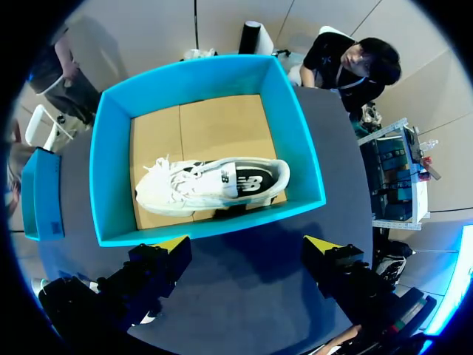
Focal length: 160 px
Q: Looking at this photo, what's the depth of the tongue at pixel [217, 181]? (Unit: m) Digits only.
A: 0.227
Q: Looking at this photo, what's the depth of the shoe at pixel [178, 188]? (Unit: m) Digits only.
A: 0.233
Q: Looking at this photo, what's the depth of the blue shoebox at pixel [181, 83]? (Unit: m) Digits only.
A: 0.260
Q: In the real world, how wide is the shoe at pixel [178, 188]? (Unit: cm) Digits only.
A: 7.8
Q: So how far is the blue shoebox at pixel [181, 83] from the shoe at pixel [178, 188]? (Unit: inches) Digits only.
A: 8.8
